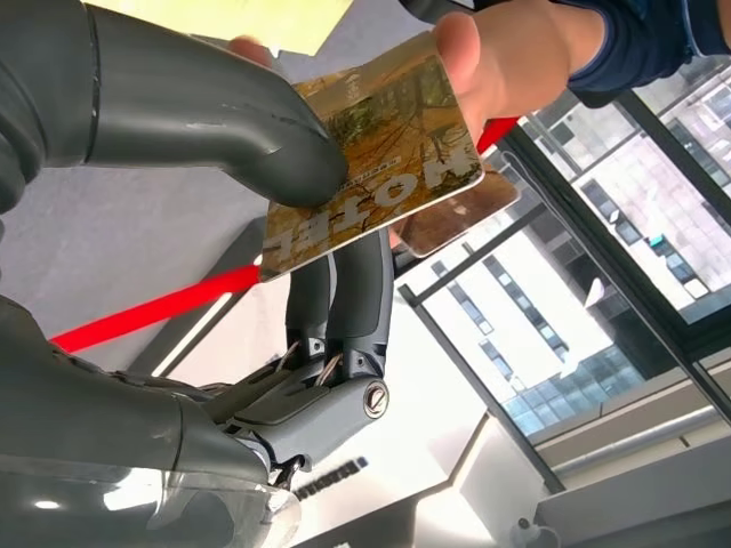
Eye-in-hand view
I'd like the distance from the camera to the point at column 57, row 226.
1.97 metres.
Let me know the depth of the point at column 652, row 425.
3.63 metres.
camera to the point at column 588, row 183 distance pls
3.59 metres.
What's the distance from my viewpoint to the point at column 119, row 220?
2.27 metres.
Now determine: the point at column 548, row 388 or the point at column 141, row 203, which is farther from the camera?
The point at column 548, row 388.
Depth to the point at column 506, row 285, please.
4.04 metres.
